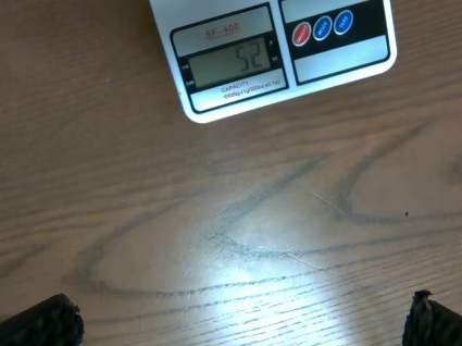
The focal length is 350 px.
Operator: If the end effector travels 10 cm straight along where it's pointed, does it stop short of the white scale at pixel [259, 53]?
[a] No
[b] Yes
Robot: [b] Yes
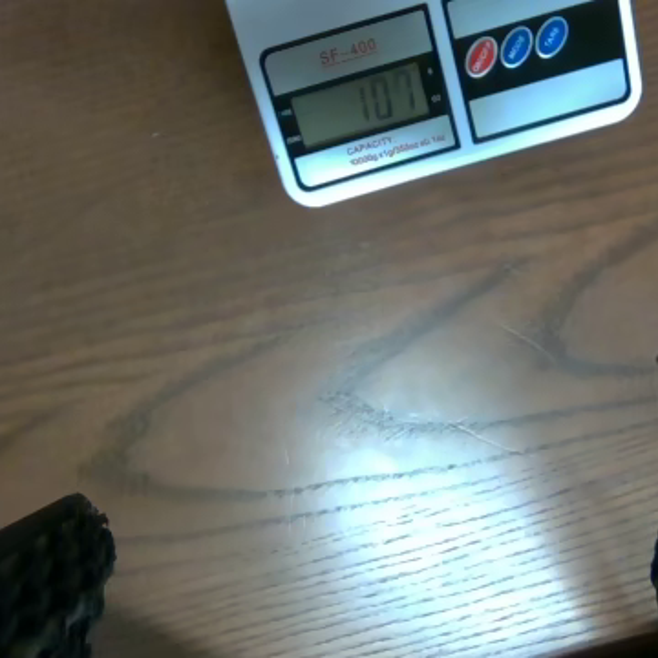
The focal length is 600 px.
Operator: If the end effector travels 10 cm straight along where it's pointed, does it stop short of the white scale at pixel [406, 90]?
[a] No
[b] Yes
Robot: [b] Yes
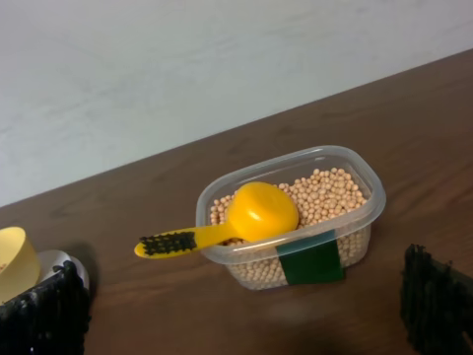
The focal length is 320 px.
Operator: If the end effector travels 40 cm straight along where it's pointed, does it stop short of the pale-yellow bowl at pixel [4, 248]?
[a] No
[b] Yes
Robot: [a] No
